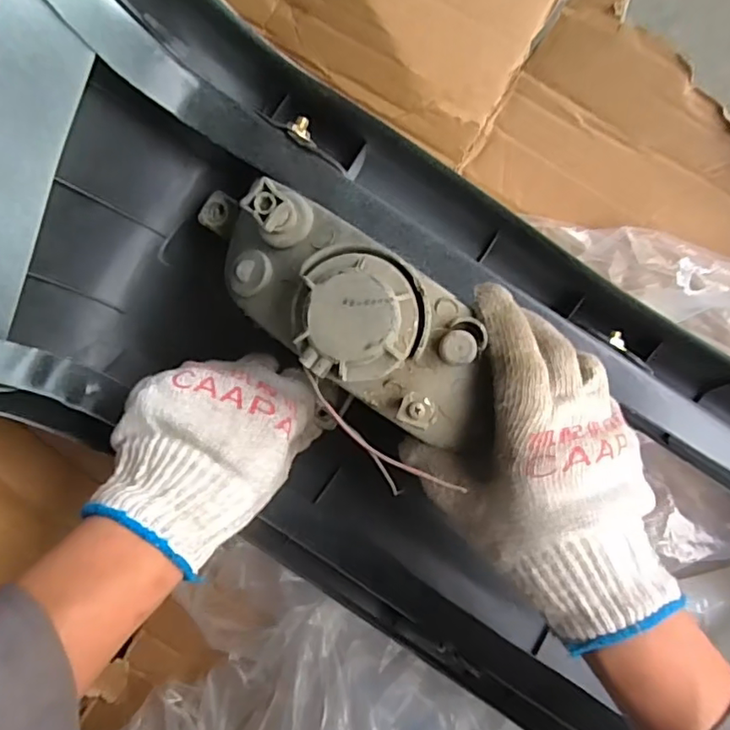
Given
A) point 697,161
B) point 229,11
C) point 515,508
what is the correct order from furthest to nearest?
point 697,161 → point 229,11 → point 515,508

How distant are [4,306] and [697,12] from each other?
55.7 cm

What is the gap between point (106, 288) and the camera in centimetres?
38.3

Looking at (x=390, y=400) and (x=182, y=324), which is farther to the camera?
(x=182, y=324)

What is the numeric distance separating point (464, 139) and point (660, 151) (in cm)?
12.8

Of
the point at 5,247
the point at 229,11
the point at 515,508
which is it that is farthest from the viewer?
the point at 229,11

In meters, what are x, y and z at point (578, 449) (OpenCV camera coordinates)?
(0.095, 0.037, 0.260)

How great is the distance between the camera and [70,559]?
24.9 cm

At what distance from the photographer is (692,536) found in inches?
15.48

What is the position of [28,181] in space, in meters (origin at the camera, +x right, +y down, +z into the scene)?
(-0.167, -0.091, 0.290)

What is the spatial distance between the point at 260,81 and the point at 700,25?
369 mm

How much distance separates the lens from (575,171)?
1.313 ft

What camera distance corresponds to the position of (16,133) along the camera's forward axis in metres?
0.278

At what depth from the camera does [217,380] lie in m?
0.303

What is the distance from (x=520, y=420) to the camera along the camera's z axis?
266mm

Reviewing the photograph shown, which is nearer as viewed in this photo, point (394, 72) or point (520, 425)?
point (520, 425)

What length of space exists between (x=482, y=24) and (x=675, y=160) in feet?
0.514

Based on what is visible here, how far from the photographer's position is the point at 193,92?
0.336m

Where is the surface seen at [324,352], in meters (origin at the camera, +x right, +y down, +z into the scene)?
(-0.018, -0.005, 0.262)

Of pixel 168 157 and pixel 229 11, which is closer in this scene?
pixel 229 11

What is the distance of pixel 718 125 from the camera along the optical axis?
365 mm

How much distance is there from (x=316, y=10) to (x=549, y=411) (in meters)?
0.333

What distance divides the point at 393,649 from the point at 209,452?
0.201 m
